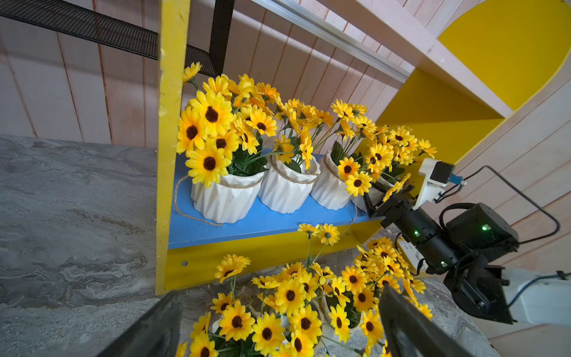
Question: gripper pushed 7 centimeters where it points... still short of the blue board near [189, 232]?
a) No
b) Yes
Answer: b) Yes

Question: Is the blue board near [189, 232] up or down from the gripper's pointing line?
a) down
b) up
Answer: a) down

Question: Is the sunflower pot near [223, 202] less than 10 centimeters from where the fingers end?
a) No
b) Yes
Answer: a) No

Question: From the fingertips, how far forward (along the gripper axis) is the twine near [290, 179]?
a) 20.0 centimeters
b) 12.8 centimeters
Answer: a) 20.0 centimeters

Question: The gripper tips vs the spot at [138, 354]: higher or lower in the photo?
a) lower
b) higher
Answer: b) higher

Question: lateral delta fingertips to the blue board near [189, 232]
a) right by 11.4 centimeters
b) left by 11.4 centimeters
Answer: b) left by 11.4 centimeters

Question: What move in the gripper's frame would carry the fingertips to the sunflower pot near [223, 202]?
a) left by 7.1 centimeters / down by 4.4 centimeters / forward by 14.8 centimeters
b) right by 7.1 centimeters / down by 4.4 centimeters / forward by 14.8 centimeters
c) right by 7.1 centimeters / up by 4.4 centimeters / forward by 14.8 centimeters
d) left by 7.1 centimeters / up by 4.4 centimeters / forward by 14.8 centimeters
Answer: a) left by 7.1 centimeters / down by 4.4 centimeters / forward by 14.8 centimeters

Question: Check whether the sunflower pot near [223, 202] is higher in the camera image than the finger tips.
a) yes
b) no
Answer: a) yes

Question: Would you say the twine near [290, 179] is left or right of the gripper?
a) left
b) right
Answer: b) right

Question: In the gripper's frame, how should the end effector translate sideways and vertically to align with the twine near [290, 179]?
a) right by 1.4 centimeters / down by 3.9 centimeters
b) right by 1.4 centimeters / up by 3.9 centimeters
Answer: a) right by 1.4 centimeters / down by 3.9 centimeters

